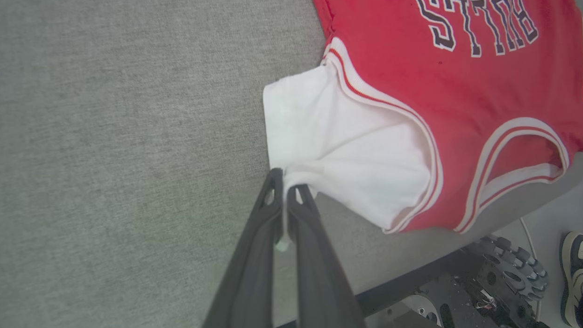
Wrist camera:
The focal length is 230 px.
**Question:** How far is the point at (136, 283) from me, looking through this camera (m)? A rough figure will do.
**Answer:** 0.13 meters.

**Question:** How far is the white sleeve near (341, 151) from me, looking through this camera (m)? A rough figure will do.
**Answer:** 0.15 meters.

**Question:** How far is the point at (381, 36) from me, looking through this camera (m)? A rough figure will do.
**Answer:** 0.17 meters.

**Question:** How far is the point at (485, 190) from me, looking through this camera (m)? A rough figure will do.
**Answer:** 0.19 meters.

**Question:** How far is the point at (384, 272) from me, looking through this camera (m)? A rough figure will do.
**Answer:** 0.19 meters.

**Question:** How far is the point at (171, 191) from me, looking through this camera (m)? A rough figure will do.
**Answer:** 0.14 meters.

